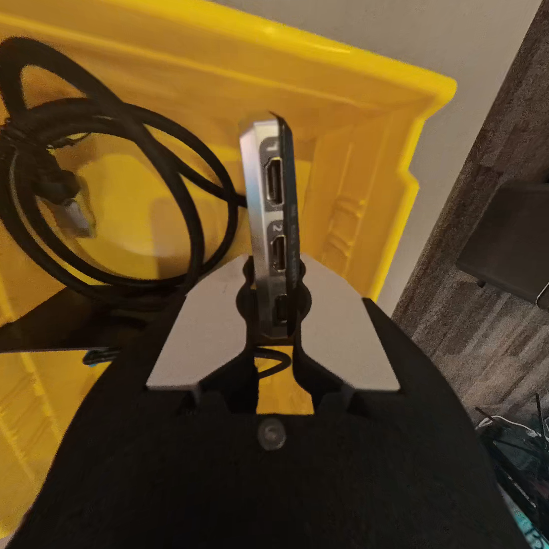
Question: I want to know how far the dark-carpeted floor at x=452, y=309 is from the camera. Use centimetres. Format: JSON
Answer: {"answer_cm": 126.6}

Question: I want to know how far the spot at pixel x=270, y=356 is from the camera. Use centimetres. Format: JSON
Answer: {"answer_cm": 15.8}

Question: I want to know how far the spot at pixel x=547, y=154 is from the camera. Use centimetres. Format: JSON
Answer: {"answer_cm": 96.2}

